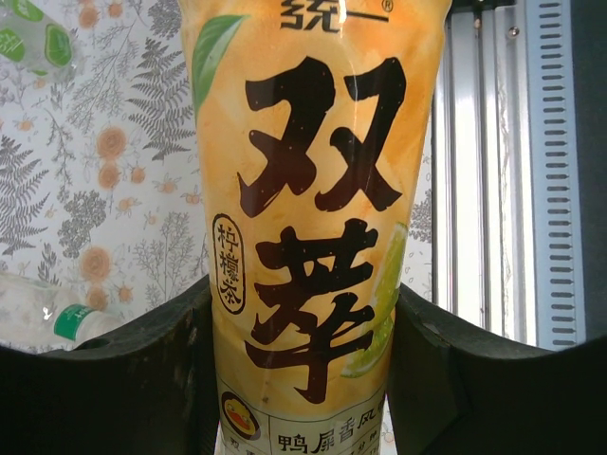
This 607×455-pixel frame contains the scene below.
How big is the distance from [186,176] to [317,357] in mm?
376

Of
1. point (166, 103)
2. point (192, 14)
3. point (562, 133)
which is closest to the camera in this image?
point (192, 14)

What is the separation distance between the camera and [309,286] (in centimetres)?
7.9

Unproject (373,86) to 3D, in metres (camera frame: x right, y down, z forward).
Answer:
(0.013, -0.025, 0.066)

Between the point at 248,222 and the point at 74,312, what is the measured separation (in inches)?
15.40

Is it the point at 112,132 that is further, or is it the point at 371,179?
the point at 112,132

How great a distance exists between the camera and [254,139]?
0.070m

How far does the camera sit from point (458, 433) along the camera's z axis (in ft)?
0.235

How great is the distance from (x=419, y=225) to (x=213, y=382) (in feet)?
1.004

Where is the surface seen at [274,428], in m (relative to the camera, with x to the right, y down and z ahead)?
(-0.007, 0.052, 0.095)

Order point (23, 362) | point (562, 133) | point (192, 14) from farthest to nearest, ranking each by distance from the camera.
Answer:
point (562, 133), point (192, 14), point (23, 362)

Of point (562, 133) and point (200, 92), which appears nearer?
point (200, 92)

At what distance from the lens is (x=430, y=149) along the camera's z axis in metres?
0.378

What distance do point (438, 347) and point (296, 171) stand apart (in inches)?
1.87

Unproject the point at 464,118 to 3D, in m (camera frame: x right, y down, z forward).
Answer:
(0.167, -0.111, 0.375)

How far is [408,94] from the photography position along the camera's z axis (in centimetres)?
6.9

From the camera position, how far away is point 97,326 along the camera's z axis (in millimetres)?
380

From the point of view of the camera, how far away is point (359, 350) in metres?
0.089

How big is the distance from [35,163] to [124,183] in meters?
0.134

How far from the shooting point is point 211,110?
0.073 meters

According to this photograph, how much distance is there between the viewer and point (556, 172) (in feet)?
1.160

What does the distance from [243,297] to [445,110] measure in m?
0.363

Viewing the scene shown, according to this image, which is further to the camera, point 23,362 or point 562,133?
point 562,133
